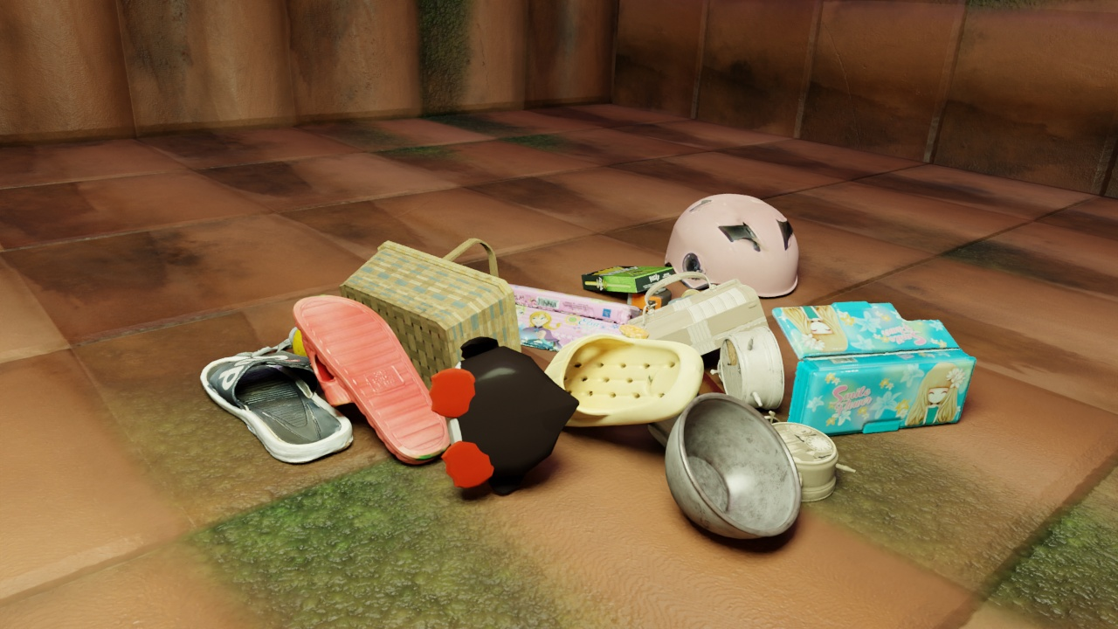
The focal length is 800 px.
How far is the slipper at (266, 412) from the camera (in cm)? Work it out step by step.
Edge pixels: (236, 355), (335, 453)
True size across the line of sight ≈ 16.3 cm
Size in pixels = √((335 − 236)² + (453 − 355)²) = 139 px
Distance = focal length × true size / size in pixels = 800 × 16.3 / 139 = 93.8 cm
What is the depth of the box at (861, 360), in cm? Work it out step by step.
Edge pixels: (796, 365), (975, 365)
True size across the line of sight ≈ 21.6 cm
Size in pixels = 975 − 796 = 179 px
Distance = focal length × true size / size in pixels = 800 × 21.6 / 179 = 96.5 cm
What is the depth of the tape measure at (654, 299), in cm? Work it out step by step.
Edge pixels: (626, 303), (671, 296)
True size across the line of sight ≈ 7.4 cm
Size in pixels = √((671 − 626)² + (303 − 296)²) = 46 px
Distance = focal length × true size / size in pixels = 800 × 7.4 / 46 = 128.7 cm
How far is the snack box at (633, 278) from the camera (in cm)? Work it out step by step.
Edge pixels: (583, 274), (674, 273)
True size across the line of sight ≈ 15.1 cm
Size in pixels = √((674 − 583)² + (274 − 273)²) = 91 px
Distance = focal length × true size / size in pixels = 800 × 15.1 / 91 = 132.7 cm
